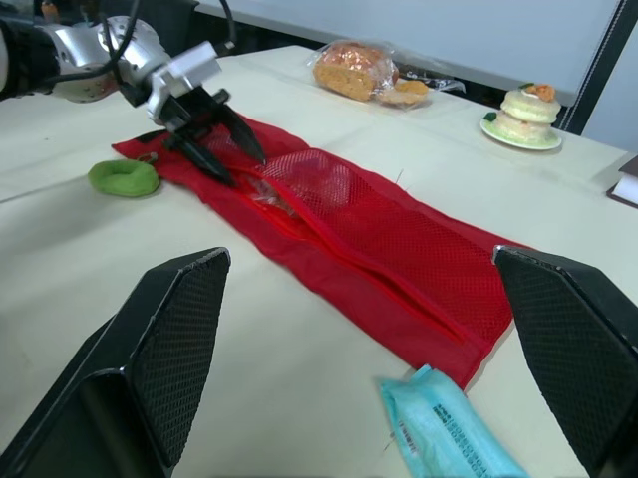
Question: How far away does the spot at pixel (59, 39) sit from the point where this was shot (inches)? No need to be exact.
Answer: 13 in

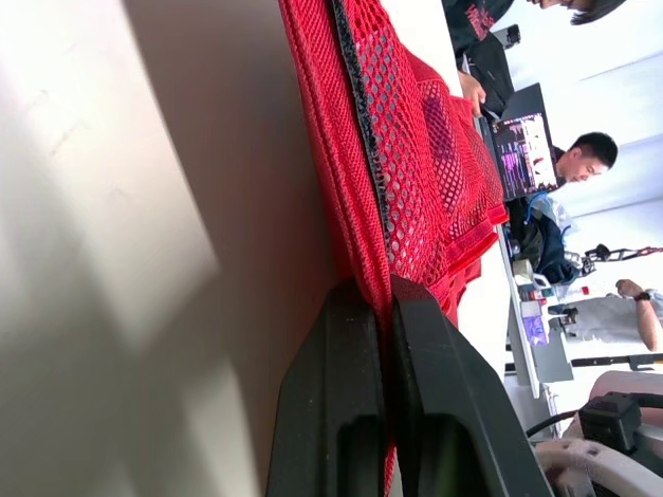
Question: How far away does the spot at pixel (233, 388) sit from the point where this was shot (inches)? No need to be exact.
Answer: 3 in

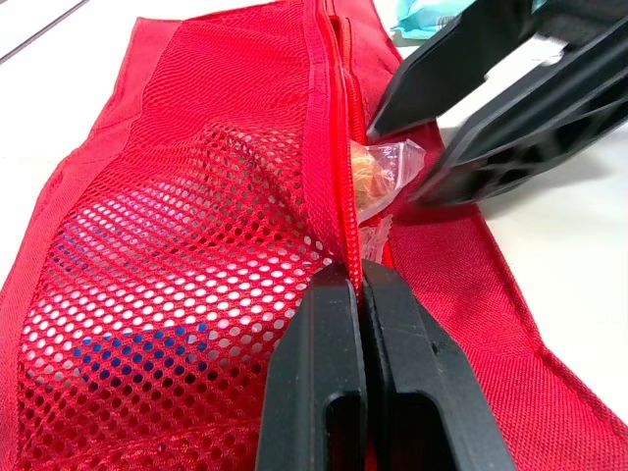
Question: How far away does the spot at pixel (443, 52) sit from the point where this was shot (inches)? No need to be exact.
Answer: 6 in

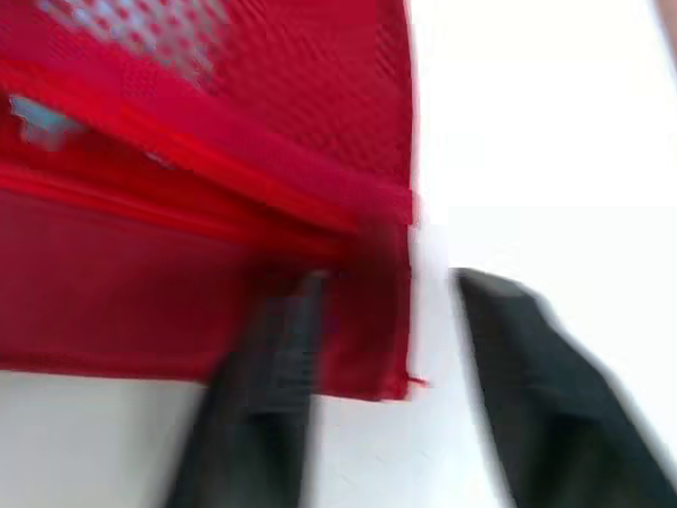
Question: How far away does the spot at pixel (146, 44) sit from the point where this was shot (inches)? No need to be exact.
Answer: 4 in

